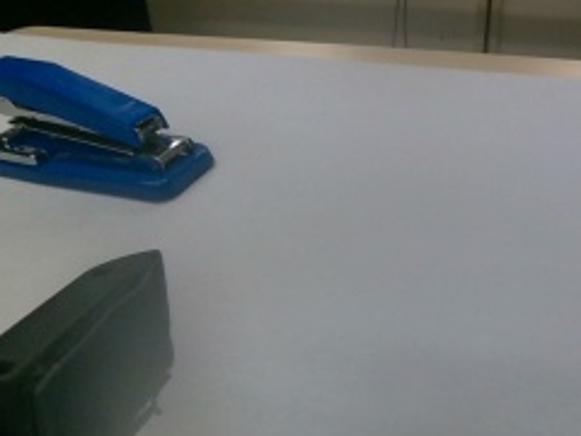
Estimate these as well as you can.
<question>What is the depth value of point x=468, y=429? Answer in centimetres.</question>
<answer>15.4 centimetres</answer>
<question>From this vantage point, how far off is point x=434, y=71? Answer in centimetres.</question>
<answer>39.4 centimetres</answer>
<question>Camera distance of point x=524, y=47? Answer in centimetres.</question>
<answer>136.9 centimetres</answer>
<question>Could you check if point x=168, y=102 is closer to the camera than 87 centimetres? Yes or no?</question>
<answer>Yes</answer>
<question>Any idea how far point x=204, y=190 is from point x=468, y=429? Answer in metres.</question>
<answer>0.188 metres</answer>
